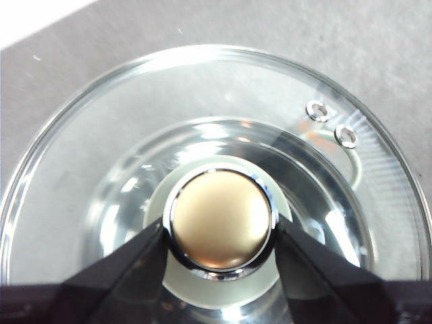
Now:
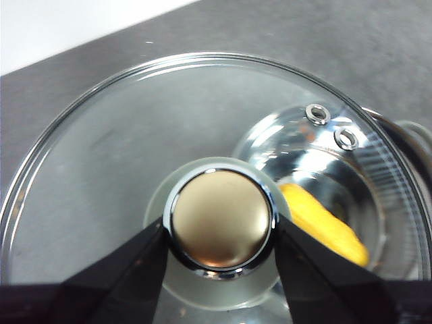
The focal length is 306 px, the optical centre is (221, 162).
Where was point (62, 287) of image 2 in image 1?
on the gripper
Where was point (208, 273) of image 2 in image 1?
moved
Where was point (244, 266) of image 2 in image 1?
moved
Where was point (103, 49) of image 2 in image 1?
out of view
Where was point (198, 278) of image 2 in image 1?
moved
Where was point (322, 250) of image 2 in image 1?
on the gripper
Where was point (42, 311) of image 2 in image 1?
on the gripper
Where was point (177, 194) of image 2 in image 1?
moved
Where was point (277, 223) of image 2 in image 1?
on the gripper
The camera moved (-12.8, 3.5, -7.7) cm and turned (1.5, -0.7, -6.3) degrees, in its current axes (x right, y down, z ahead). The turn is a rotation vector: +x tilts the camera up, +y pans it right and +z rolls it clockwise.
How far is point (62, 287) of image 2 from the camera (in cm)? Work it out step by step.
Match in image 1: it moves with the camera, so can't triangulate
Depth by eye ≈ 5.7 cm
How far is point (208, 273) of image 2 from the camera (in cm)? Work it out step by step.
Match in image 1: it moved, so can't triangulate
Depth by eye ≈ 10.5 cm
